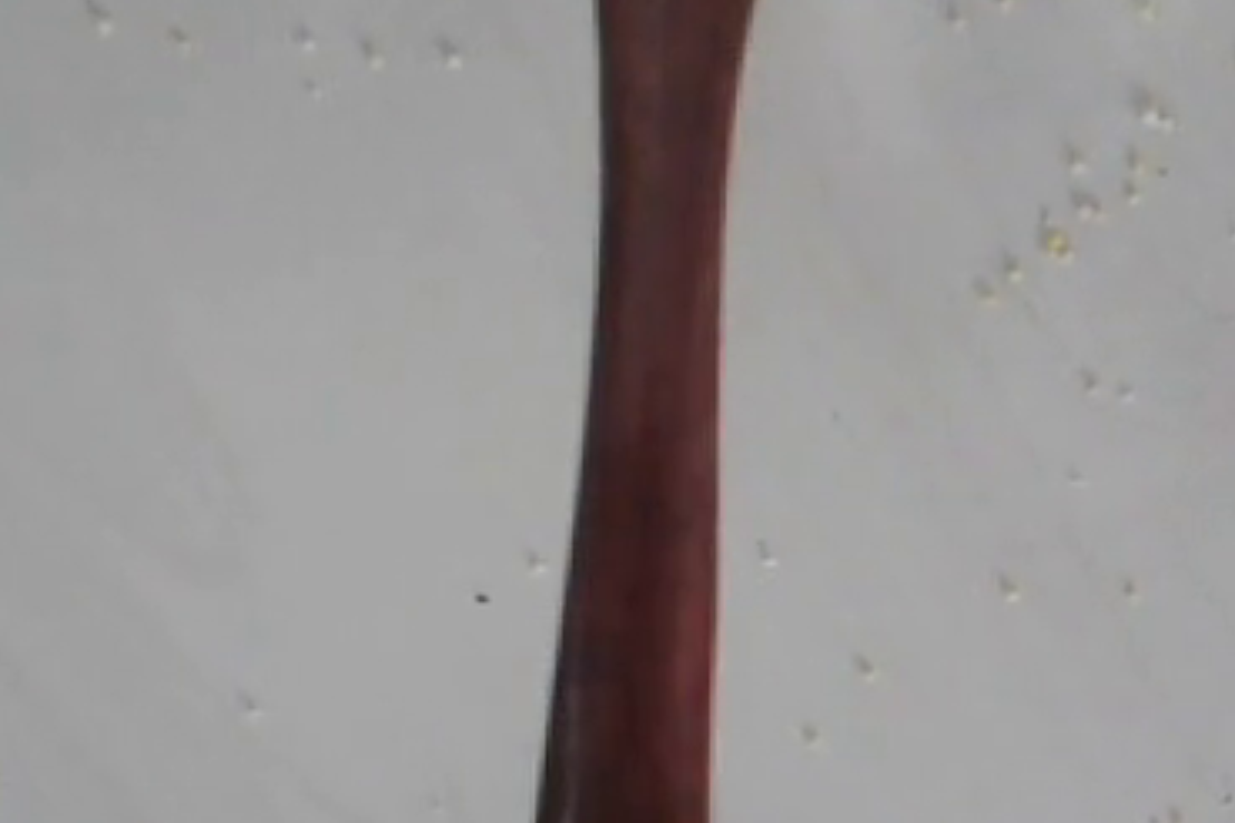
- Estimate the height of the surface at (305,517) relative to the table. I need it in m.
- It's 0.000 m up.
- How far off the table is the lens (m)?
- It's 0.210 m up.
